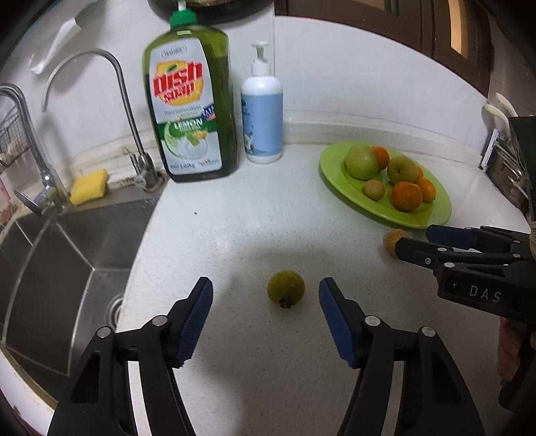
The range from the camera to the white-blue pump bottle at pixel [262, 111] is 0.245 meters.
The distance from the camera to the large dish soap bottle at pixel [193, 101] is 0.195 meters.
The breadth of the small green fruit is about 0.028 meters.
